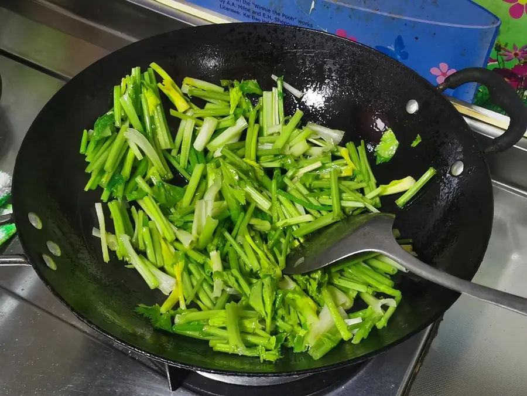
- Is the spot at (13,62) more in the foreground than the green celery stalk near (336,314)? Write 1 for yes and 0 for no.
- 0
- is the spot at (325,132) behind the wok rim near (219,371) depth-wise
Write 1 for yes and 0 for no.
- 1
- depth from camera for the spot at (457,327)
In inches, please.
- Roughly 23.4 in.
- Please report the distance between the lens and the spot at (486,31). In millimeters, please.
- Somewhere near 625 mm.
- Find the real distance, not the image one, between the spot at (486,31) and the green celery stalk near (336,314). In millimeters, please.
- About 298 mm apart.
